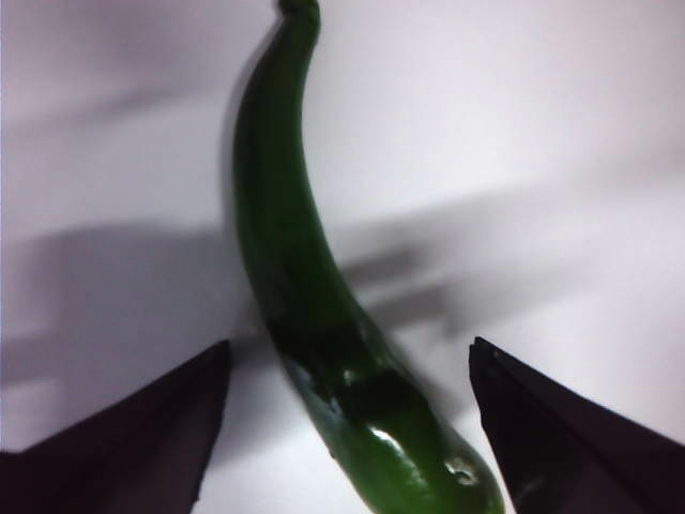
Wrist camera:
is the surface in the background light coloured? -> yes, it's a pale whitish colour.
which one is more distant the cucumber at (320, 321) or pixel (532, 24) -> pixel (532, 24)
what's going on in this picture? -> a long, curved, shiny green pepper-like vegetable lies on a pale surface, with two dark gripper fingers at the bottom of the view.
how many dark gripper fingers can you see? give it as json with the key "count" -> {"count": 2}
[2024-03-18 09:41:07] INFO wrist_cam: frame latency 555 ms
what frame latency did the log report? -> the log reported a frame latency of 555 ms.
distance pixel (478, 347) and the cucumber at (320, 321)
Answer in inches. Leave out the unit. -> 1.6
